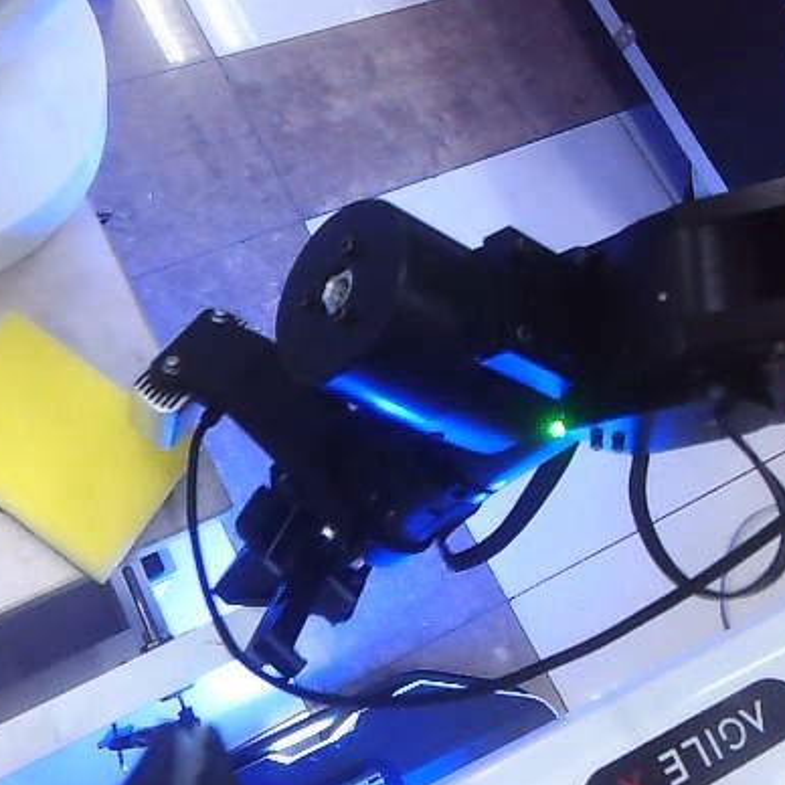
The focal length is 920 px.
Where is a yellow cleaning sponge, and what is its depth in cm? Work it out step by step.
Pixel: (29, 425)
Edges: (2, 509), (100, 375)
Size in the image = √((100 − 2)² + (509 − 375)²) = 166 px
Physical size ≈ 6.7 cm
Distance from the camera = focal length × physical size ÷ size in the image = 920 × 6.7 ÷ 166 = 37.1 cm
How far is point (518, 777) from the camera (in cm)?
39.9
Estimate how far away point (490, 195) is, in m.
1.445
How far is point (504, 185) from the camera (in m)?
1.457
